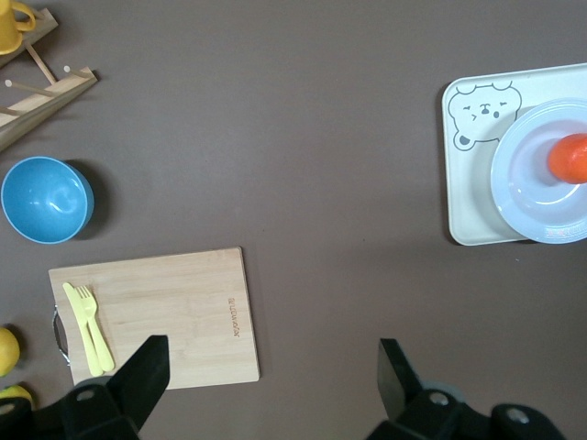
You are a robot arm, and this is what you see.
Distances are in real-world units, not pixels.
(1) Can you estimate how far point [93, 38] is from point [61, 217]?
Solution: Somewhere around 29.0cm.
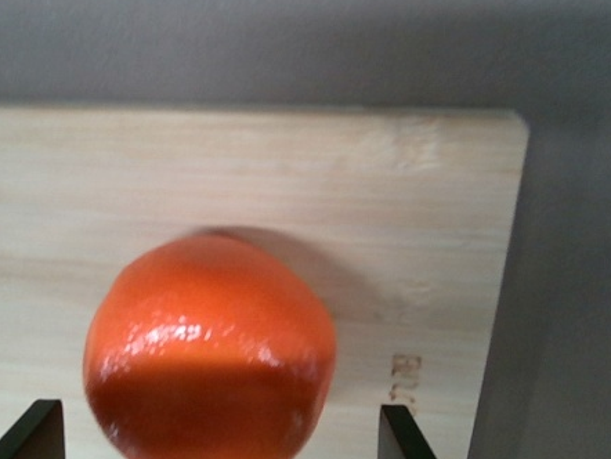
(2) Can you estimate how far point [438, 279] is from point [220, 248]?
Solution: Somewhere around 7.3cm.
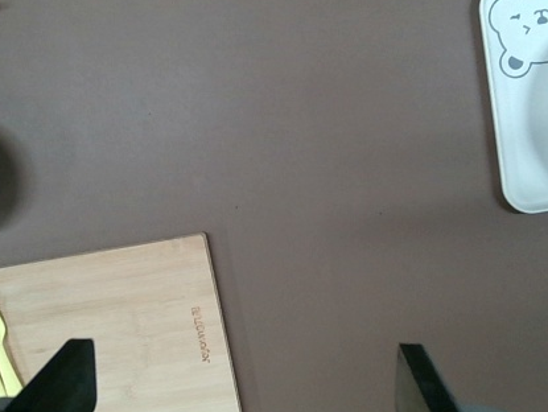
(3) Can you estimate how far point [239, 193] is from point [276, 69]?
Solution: Somewhere around 14.9cm.
